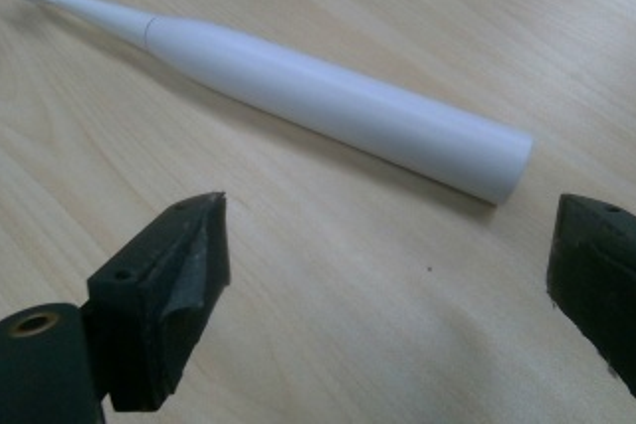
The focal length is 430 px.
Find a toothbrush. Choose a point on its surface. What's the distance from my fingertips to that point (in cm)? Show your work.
Where the fingertips would meet: pixel (382, 211), depth ≈ 11.2 cm
Toothbrush: pixel (434, 139), depth ≈ 14.1 cm
Forward = object depth - fingertip depth = 14.1 - 11.2 = 2.9 cm
Right of the fingertips ≈ 2.0 cm
Down from the fingertips ≈ -2.2 cm
Distance = √(forward² + right² + down²) = √(2.9² + 2.0² + (-2.2)²) = 4.2 cm
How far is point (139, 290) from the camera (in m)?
0.06
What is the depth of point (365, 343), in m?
0.13
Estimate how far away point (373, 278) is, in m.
0.14
